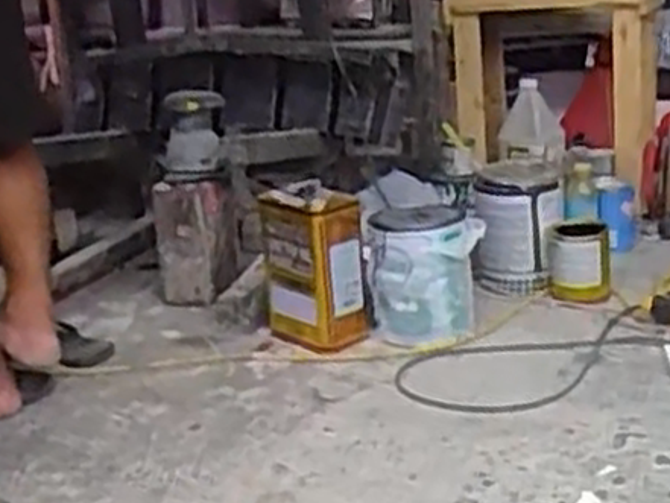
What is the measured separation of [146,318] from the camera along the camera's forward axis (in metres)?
2.261

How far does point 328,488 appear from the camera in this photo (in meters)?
1.478

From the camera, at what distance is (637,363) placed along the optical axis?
1.764m

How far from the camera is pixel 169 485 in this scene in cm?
154.6

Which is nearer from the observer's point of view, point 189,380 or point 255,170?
point 189,380

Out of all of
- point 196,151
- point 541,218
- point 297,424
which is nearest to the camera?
point 297,424

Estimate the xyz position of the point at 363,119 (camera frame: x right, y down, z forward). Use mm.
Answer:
(62, -283, 2409)

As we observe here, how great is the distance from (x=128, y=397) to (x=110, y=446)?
19.7 centimetres

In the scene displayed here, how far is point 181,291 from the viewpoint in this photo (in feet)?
7.431

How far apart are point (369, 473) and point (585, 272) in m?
0.735

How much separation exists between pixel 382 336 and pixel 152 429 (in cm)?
43.1

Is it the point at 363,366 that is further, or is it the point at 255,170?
the point at 255,170

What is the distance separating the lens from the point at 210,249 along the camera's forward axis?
2.223 m

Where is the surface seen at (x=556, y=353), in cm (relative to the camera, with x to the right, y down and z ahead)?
(36.3, 16.7, 181.7)

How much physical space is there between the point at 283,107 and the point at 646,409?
124.9 cm

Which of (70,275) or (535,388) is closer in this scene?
(535,388)

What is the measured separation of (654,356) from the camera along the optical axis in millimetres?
1770

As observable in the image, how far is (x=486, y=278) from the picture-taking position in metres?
2.145

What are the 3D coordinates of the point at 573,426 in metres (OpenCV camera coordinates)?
(0.337, 0.247, 1.564)

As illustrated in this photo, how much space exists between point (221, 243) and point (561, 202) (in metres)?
0.709

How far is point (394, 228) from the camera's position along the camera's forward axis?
1919 mm

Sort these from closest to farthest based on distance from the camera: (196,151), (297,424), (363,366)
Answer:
(297,424), (363,366), (196,151)

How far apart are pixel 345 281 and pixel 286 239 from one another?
127mm
